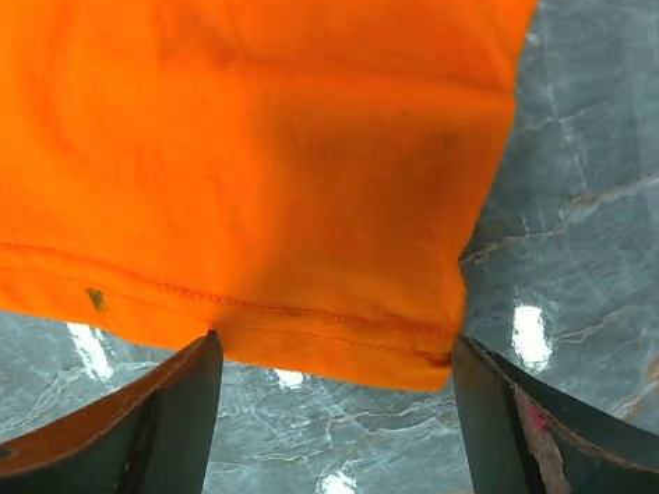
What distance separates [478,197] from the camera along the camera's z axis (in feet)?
0.451

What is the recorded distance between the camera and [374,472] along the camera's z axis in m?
0.169

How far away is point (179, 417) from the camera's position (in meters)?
0.109

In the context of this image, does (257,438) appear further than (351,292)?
Yes

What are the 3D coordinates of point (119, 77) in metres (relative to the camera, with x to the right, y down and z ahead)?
(-0.052, -0.042, 0.138)

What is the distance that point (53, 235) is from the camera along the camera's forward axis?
0.154 meters

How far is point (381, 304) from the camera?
0.148 m

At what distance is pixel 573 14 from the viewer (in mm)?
127

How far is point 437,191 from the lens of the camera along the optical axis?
0.138m

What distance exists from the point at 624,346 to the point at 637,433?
0.247 ft

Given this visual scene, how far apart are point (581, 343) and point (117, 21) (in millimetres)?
147

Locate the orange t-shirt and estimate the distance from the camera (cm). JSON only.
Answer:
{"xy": [235, 147], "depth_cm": 13.8}

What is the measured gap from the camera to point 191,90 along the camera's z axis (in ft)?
0.445

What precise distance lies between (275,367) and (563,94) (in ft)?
0.348

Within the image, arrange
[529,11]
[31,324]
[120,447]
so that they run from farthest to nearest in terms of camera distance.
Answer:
[31,324] > [529,11] > [120,447]

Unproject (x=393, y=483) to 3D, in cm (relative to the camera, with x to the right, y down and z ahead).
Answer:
(2.0, 7.5, 16.9)

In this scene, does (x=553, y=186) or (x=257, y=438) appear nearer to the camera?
(x=553, y=186)

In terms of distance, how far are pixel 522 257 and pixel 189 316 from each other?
0.307ft
